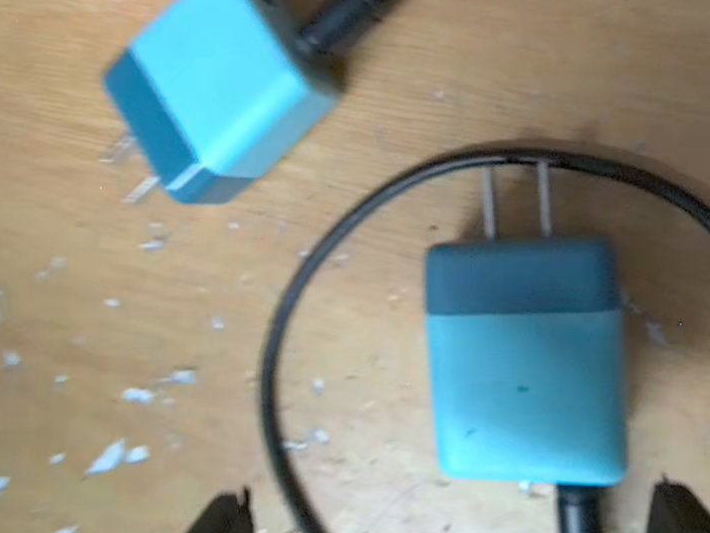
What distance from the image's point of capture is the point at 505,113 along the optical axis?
0.158 m

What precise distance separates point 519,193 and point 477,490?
0.220ft

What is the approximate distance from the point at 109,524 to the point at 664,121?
7.15 inches

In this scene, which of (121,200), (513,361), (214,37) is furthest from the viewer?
(121,200)

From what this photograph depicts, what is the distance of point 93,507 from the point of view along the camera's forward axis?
0.216 metres

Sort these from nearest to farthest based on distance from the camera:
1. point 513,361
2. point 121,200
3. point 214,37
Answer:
point 513,361 → point 214,37 → point 121,200

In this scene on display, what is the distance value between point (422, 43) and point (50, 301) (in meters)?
0.133

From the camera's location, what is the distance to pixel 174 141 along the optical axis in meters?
0.164

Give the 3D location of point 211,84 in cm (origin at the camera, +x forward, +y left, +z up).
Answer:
(15.9, 3.3, 4.0)

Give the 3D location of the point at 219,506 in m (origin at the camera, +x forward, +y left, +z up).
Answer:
(0.099, 0.017, -0.029)

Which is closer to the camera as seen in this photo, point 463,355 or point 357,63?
point 463,355

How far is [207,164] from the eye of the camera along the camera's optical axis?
162mm

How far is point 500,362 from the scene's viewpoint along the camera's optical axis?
137mm

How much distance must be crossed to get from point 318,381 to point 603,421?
7.7 cm

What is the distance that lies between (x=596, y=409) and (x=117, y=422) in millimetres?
138

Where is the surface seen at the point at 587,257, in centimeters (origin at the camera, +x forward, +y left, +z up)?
(12.9, -4.6, 0.2)

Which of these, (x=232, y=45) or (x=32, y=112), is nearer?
(x=232, y=45)

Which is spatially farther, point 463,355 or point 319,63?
point 319,63

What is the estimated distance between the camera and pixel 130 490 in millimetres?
210

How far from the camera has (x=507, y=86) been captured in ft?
0.517

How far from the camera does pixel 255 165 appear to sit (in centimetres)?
17.4

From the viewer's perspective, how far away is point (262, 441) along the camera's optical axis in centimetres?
19.3
